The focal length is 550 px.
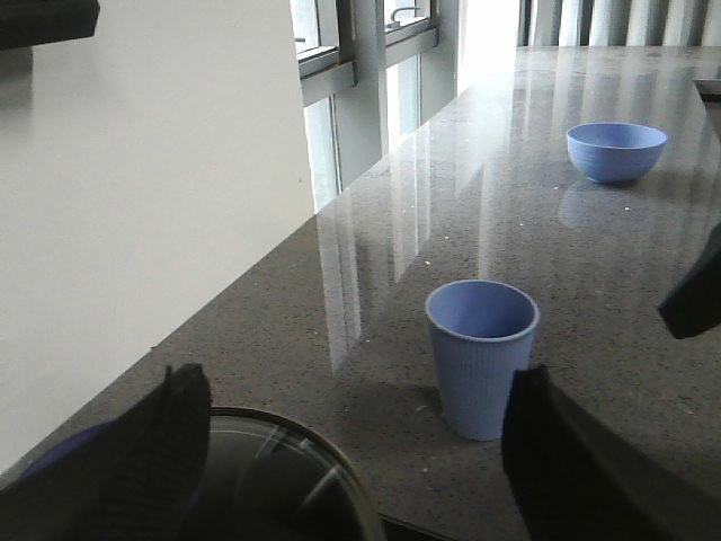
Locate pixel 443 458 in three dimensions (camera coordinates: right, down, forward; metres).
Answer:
(0.064, 0.162, 0.430)

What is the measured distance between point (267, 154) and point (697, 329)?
545 millimetres

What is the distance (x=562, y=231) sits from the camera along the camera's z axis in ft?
2.50

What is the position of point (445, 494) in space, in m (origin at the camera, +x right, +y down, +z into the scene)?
(0.061, 0.176, 0.401)

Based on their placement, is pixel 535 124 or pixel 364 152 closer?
pixel 535 124

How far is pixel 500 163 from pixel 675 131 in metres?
0.41

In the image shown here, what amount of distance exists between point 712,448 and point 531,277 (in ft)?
0.89

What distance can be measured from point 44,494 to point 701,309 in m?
0.32

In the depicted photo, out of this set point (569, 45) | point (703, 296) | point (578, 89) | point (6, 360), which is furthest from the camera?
point (569, 45)

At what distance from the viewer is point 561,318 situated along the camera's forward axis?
0.59m

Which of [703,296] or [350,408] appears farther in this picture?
[350,408]

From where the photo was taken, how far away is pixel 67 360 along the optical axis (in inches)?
18.89

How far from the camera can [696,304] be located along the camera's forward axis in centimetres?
30.3

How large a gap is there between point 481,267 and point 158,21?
445 mm

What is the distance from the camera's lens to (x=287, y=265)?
718 millimetres

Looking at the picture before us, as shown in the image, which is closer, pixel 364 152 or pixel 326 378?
pixel 326 378

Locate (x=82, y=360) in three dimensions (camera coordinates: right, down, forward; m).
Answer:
(-0.245, 0.099, 0.495)

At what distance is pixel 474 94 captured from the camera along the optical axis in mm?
1590

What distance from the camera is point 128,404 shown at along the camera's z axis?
49.6 centimetres

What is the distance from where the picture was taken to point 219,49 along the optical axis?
0.61 meters

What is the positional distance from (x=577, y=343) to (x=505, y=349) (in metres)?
0.19

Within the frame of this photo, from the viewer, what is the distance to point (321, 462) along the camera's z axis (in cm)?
24.3

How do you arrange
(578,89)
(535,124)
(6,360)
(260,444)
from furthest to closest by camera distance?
(578,89) > (535,124) > (6,360) > (260,444)
